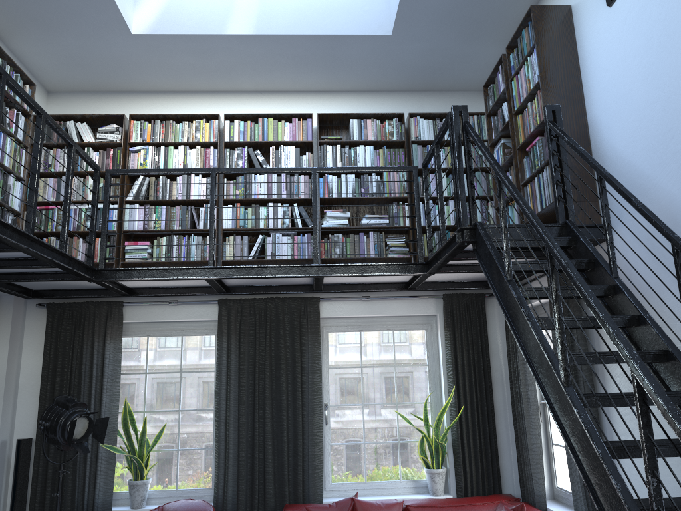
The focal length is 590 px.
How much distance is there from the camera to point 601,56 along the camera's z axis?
3.76m

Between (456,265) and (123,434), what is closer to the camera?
(456,265)

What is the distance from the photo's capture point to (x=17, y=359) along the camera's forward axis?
525 centimetres

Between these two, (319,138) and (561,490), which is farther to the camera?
(319,138)

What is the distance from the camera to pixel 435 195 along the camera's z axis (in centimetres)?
562

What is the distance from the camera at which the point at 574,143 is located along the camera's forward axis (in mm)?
3528

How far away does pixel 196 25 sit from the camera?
5.06 metres

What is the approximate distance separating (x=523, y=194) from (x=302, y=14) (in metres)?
2.46

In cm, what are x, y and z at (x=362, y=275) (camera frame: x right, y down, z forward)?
(18, 35, 472)

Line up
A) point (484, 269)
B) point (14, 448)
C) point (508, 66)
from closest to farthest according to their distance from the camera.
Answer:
point (484, 269)
point (508, 66)
point (14, 448)

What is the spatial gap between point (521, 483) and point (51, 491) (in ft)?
13.0

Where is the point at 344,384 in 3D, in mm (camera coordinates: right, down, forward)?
(34, 1439, 5543)

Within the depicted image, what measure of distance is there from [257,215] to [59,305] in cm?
196

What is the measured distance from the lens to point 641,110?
3.32m

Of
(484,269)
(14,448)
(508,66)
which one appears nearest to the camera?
(484,269)

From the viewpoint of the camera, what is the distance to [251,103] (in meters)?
6.04

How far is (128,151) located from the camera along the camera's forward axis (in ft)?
18.3

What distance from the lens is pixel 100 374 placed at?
5187 mm

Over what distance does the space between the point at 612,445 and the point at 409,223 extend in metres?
3.47

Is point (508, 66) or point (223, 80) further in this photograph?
point (223, 80)

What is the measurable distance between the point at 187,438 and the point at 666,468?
3.89 m

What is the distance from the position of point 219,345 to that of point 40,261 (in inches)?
71.1

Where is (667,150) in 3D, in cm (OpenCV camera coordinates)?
(171, -43, 309)
